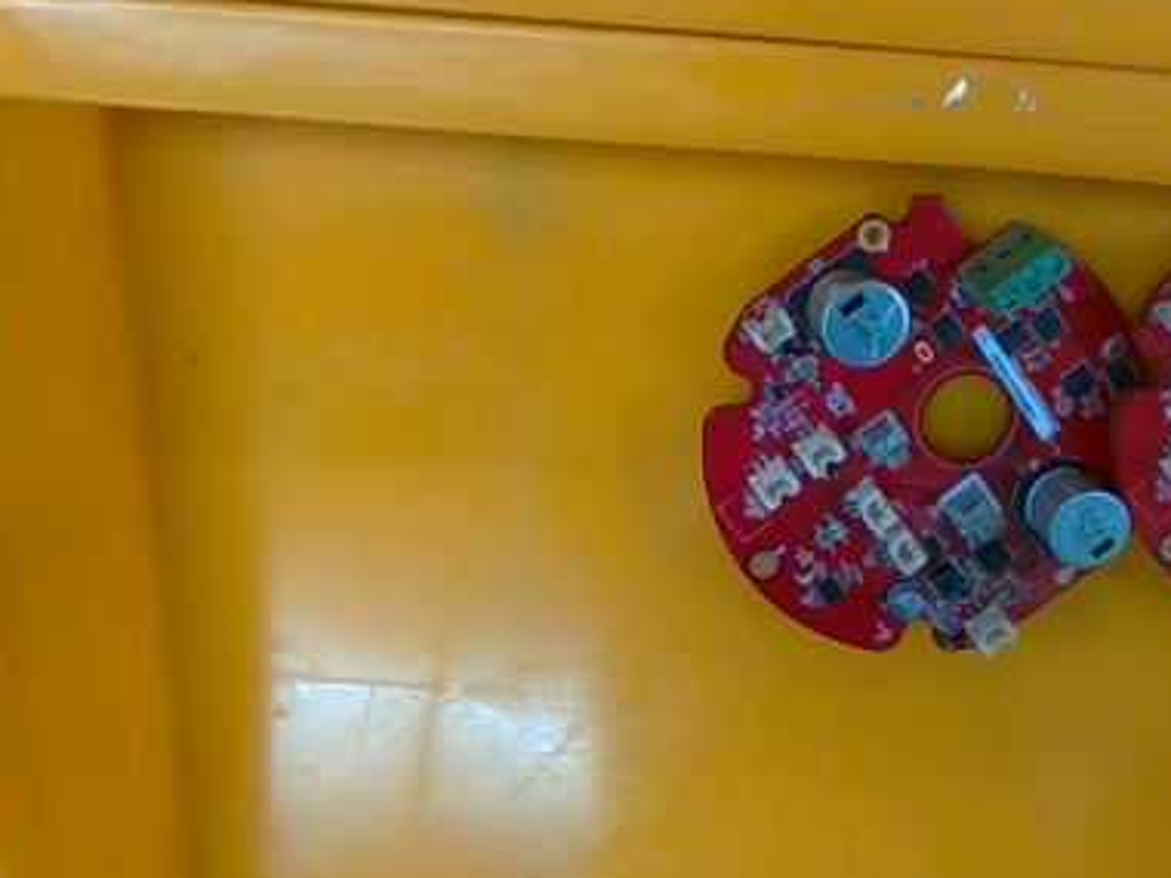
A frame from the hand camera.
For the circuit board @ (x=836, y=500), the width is 0.08 meters.
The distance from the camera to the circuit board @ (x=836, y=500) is 0.24 meters.
